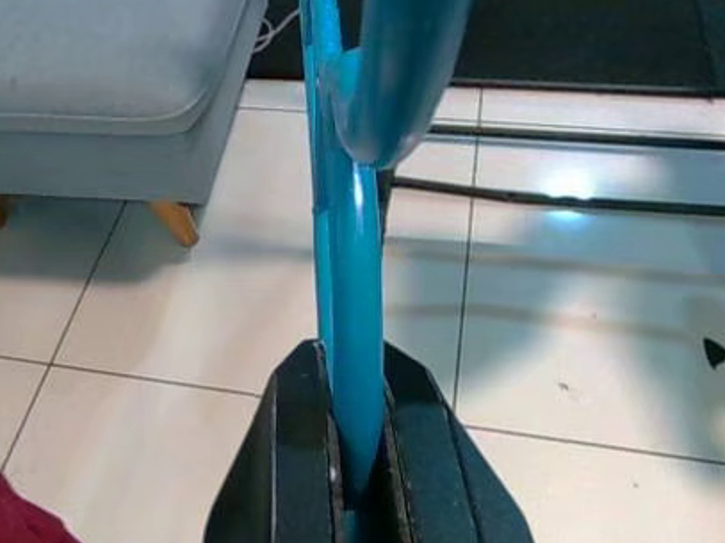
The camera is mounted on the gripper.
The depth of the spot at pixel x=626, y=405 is 92 cm.
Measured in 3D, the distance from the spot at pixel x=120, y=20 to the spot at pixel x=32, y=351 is 48 cm.
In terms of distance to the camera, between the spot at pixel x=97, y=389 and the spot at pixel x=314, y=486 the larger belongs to the spot at pixel x=97, y=389.
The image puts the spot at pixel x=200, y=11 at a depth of 84 cm.
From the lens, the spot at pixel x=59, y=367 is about 96 cm away.
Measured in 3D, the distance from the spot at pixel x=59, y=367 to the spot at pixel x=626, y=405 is 74 cm.
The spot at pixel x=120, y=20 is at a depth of 83 cm.
